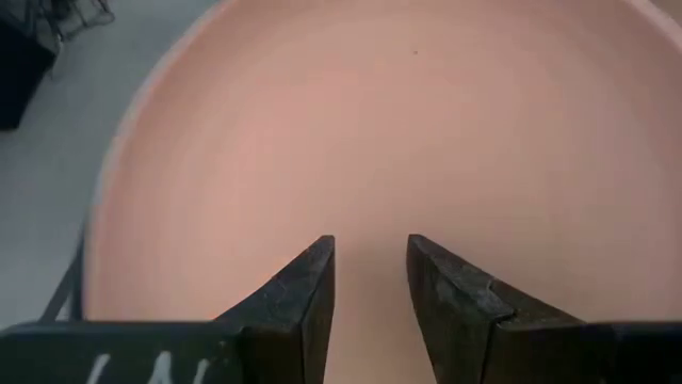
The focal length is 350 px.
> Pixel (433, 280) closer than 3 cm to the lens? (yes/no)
No.
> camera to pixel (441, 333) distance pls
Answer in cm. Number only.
8.1
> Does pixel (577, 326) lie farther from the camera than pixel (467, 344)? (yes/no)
No.
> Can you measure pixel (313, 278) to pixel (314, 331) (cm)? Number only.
1.1
